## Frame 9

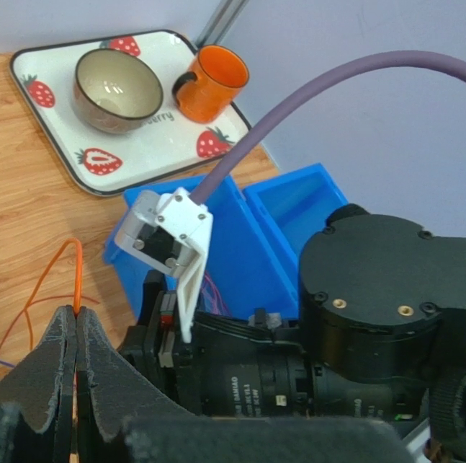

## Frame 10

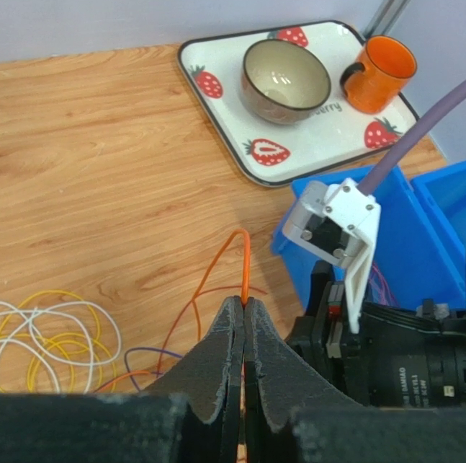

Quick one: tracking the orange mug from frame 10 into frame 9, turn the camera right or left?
left
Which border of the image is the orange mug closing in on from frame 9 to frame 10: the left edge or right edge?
right edge
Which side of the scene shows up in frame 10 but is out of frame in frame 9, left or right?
left
